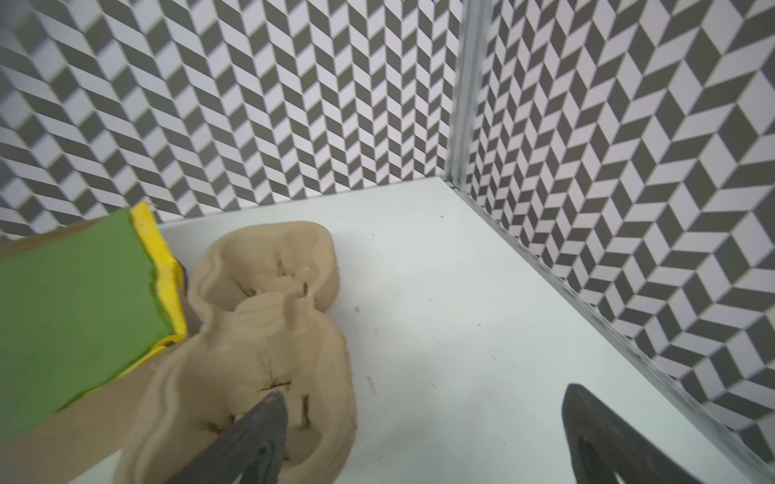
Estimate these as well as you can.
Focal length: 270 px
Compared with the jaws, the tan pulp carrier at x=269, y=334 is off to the left.
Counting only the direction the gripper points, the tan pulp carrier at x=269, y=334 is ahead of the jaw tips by 7.8cm.
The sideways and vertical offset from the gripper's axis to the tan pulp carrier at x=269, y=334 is 9.5cm left and 4.3cm down.
